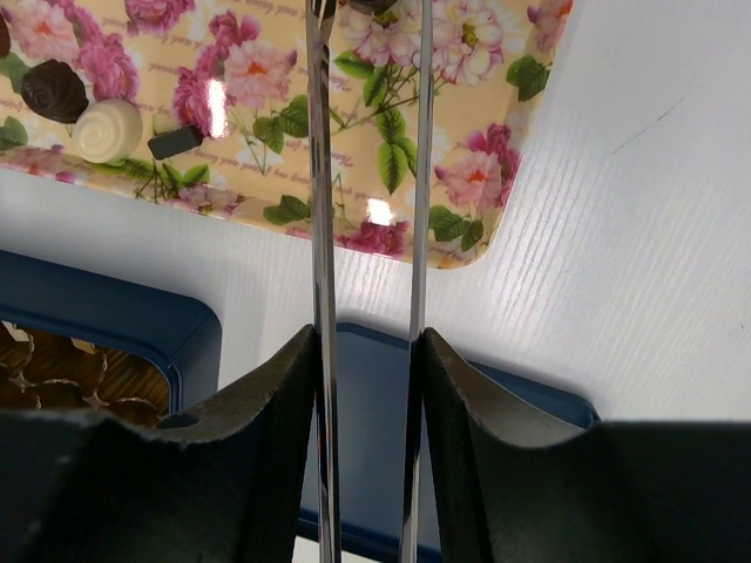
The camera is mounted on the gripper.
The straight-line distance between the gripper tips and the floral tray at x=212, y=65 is 0.158 meters.
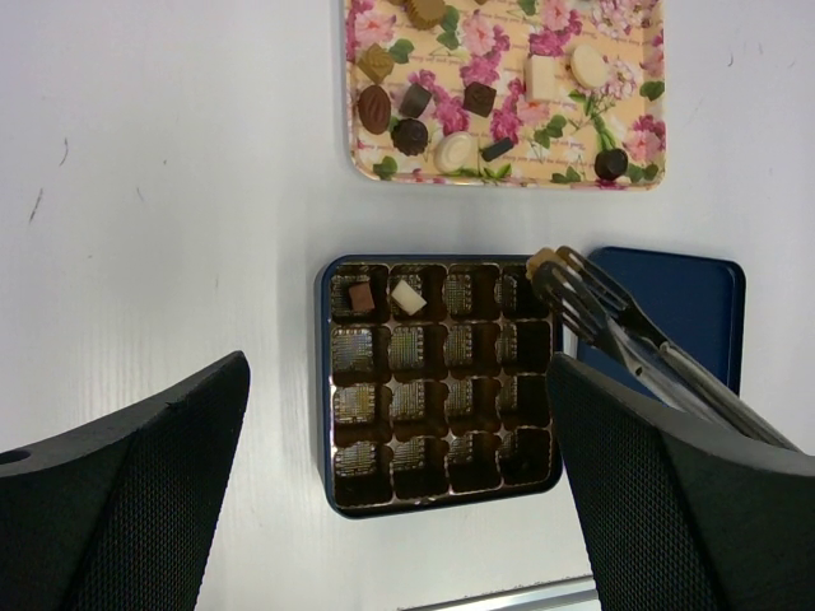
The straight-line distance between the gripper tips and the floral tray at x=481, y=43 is 0.366 meters.
